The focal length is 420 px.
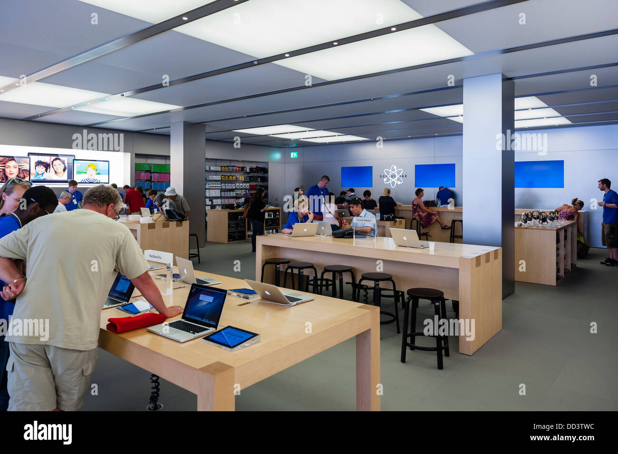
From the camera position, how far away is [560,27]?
431cm

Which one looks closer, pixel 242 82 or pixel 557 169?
pixel 242 82

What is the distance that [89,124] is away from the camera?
37.2 ft

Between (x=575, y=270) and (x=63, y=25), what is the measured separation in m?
9.10

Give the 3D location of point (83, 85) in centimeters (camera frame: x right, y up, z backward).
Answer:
(-370, 233, -684)

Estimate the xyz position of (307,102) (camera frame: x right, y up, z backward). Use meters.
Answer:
(-0.03, 2.45, -8.19)

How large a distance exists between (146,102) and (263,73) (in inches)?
140

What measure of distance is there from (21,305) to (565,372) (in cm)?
404

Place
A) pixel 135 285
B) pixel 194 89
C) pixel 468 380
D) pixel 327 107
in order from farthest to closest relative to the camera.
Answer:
pixel 327 107, pixel 194 89, pixel 468 380, pixel 135 285

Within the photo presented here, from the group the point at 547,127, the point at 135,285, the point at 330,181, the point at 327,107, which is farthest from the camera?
the point at 330,181

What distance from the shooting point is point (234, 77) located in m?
6.29

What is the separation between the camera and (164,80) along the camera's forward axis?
6512 mm

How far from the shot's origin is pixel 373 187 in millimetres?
15258

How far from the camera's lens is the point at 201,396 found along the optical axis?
1.68 meters

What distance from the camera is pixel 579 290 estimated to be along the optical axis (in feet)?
21.4

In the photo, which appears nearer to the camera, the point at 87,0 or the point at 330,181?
the point at 87,0

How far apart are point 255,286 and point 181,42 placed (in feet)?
11.1

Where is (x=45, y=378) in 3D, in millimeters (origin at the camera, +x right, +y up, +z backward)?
(-1291, -742, -2043)

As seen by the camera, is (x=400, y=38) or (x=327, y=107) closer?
(x=400, y=38)

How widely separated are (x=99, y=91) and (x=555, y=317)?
7853 millimetres

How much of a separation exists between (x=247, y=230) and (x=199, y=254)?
9.33ft

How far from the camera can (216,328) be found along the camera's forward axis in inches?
85.7

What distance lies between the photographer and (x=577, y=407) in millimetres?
2973
